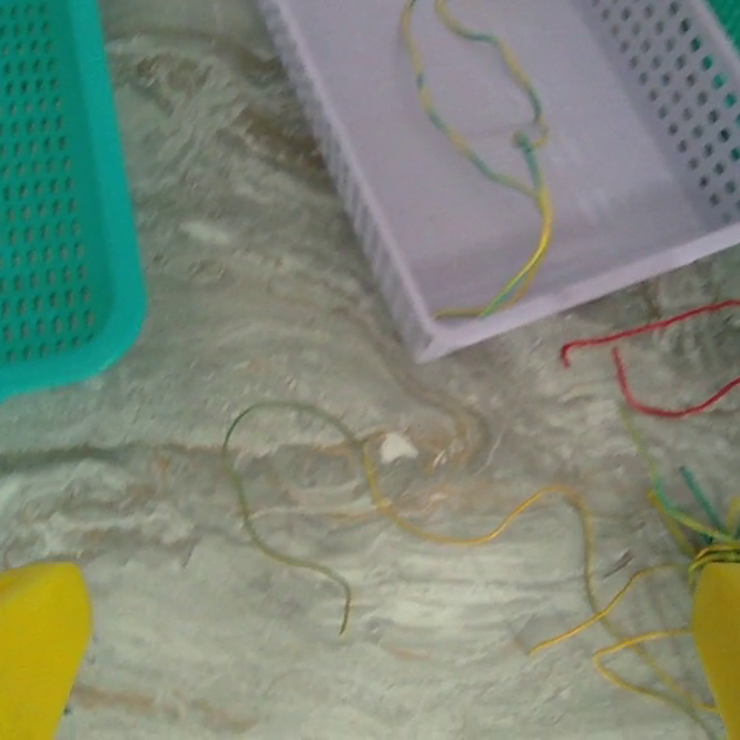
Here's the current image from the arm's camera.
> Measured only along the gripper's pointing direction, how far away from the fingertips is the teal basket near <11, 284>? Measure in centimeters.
Roughly 26.8 cm ahead of the tips.
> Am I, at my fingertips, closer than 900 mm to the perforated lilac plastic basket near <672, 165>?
Yep
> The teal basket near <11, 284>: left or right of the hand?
Looks like left.
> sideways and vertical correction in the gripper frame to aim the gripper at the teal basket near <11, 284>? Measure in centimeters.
It's 22.1 cm to the left and 3.4 cm down in the gripper's frame.
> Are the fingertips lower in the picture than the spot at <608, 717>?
Nope.
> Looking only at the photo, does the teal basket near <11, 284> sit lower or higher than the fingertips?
In the photo, the teal basket near <11, 284> appears higher than the fingertips.
